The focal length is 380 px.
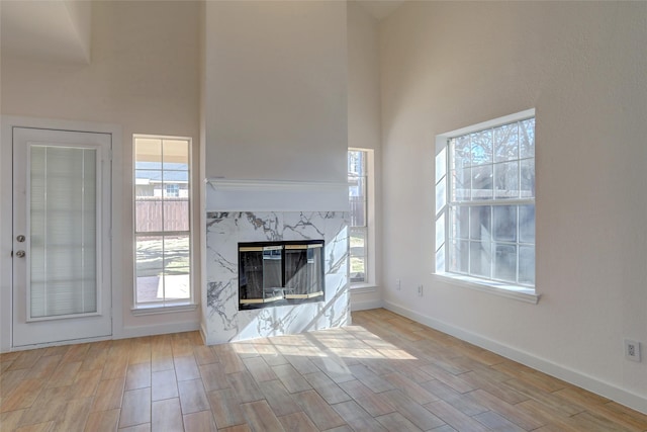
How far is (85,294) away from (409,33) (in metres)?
4.52

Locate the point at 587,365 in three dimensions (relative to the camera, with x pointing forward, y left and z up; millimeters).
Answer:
(2721, -1877, -1062)

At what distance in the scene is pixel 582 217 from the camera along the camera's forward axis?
274 centimetres

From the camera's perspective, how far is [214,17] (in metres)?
3.63

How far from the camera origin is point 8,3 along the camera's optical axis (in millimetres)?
2605

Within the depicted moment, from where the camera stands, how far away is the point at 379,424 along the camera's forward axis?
7.56 feet

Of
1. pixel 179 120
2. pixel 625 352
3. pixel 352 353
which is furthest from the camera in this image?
pixel 179 120

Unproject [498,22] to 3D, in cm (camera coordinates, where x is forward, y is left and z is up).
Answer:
(336, -154, 169)

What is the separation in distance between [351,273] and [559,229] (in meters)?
2.67

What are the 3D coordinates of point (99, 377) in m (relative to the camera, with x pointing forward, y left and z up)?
(3.01, 1.76, -1.27)

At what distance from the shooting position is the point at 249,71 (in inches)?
149

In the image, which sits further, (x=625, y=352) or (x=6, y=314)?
(x=6, y=314)

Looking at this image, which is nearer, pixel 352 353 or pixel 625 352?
pixel 625 352

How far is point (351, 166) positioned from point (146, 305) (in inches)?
115

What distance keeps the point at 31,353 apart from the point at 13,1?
293cm

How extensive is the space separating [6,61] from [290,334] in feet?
12.3

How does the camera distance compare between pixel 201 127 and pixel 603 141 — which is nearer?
pixel 603 141

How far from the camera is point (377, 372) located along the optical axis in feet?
9.97

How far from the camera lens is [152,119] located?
4.02 metres

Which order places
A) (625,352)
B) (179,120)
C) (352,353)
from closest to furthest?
(625,352) → (352,353) → (179,120)

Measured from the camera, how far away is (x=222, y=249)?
12.4 feet

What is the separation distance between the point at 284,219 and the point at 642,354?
9.94 ft

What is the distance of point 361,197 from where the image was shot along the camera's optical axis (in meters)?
5.09
